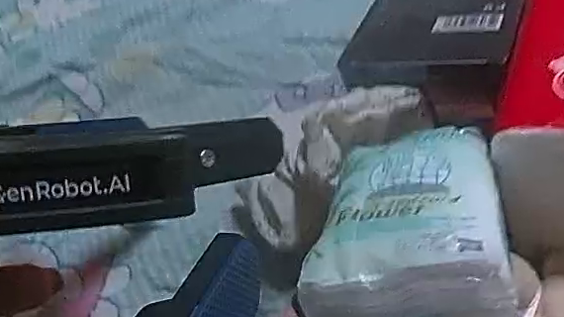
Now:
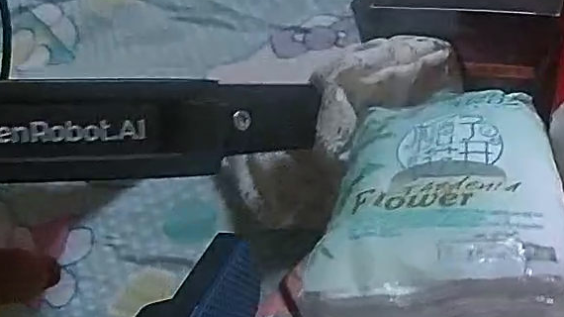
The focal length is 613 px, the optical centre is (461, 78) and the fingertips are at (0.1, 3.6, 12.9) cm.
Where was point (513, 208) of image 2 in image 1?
[453, 214]
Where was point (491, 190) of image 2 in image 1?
[437, 202]
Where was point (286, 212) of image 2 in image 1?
[293, 232]
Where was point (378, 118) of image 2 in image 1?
[358, 154]
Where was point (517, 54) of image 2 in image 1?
[477, 96]
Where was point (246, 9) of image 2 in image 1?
[253, 69]
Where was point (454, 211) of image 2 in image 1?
[409, 219]
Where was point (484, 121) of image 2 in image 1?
[436, 151]
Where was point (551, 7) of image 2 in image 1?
[500, 54]
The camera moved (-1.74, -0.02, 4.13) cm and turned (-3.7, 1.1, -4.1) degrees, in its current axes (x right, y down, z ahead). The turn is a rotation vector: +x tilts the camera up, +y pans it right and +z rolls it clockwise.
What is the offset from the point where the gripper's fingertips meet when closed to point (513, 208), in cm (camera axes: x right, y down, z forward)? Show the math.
In image 1: (453, 214)
Lens distortion: small
Without the rotation = (453, 214) rotated by (3.7, -1.1, 4.1) degrees = (433, 172)
Disparity in x = 433 − 513 = -80 px
Pixels from centre = 433 − 461 = -28 px
Depth = (focal length × move right − pixels from centre × move ahead) ÷ disparity = (613 × (-1.74) − (-28) × 4.13) ÷ (-80) = (-1066.62 − (-115.64)) ÷ (-80) = -950.98 ÷ (-80) = 11.9 cm
Right of the camera = (x − centre x) × depth ÷ focal length = (513 − 461) × 11.9 ÷ 613 = 1.0 cm
Down from the camera = (y − centre y) × depth ÷ focal length = (208 − 78) × 11.9 ÷ 613 = 2.5 cm
Offset = (right, down, depth) − fingertips = (1.0, 2.5, 11.9) − (0.1, 3.6, 12.9) = (0.9, -1.1, -1.0) cm
Is that point where the fingertips would close? maybe
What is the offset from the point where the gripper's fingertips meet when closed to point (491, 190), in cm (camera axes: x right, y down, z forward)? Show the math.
In image 1: (437, 202)
Lens distortion: small
Without the rotation = (437, 202) rotated by (3.7, -1.1, 4.1) degrees = (418, 159)
Disparity in x = 418 − 491 = -73 px
Pixels from centre = 418 − 461 = -43 px
Depth = (focal length × move right − pixels from centre × move ahead) ÷ disparity = (613 × (-1.74) − (-43) × 4.13) ÷ (-73) = (-1066.62 − (-177.59)) ÷ (-73) = -889.03 ÷ (-73) = 12.2 cm
Right of the camera = (x − centre x) × depth ÷ focal length = (491 − 461) × 12.2 ÷ 613 = 0.6 cm
Down from the camera = (y − centre y) × depth ÷ focal length = (190 − 78) × 12.2 ÷ 613 = 2.2 cm
Offset = (right, down, depth) − fingertips = (0.6, 2.2, 12.2) − (0.1, 3.6, 12.9) = (0.5, -1.4, -0.7) cm
Is that point where the fingertips would close? maybe
